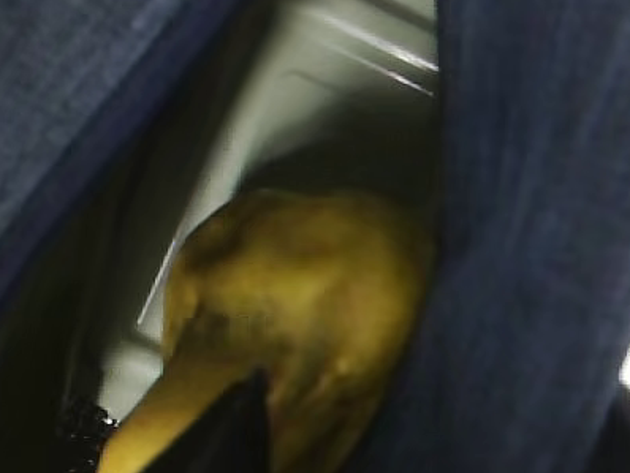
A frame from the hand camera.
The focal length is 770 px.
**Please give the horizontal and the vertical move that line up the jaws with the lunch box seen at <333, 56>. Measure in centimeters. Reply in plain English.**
Depth aside, aligning with the lunch box seen at <333, 56> needs a move of 2 cm to the left and 4 cm up.

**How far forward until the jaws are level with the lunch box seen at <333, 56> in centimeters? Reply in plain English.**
The axial distance from the jaws to the lunch box seen at <333, 56> is 10 cm.

